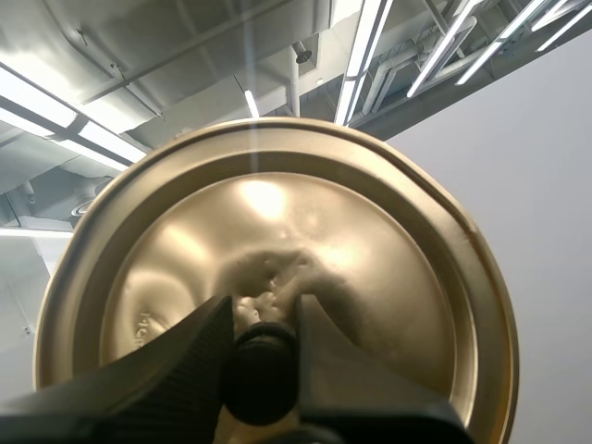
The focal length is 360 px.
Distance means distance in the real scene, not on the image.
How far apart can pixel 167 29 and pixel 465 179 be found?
1.243 feet

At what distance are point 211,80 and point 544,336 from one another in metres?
0.495

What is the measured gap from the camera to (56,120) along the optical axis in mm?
423

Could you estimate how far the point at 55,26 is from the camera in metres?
0.390

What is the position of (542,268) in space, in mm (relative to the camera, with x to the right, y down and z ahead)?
(209, 42, 311)

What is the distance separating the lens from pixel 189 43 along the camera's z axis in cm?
45.2

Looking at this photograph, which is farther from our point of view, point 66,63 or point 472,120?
point 66,63

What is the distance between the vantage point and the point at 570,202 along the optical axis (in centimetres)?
30.9

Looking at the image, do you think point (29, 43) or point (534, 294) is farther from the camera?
point (29, 43)

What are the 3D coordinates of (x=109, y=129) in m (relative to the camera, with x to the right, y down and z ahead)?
(-0.273, -0.129, 0.506)

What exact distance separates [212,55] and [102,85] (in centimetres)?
14.7

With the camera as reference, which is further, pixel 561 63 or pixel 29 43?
pixel 29 43

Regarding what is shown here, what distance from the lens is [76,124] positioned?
0.446 meters

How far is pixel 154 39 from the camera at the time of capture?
0.432m

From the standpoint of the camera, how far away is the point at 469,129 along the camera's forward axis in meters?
0.324

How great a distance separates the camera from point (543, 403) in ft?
1.019

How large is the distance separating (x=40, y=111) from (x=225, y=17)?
0.786ft
